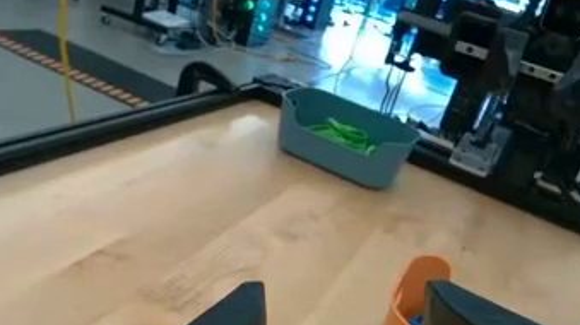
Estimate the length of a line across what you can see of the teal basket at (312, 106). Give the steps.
Actual span ~ 14.2 cm
Edge pixels: (282, 112), (402, 162)
Span in the image = sqrt((402 - 282)**2 + (162 - 112)**2) = 130 px
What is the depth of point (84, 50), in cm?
364.2
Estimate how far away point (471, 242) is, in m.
0.559
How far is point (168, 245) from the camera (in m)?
0.401
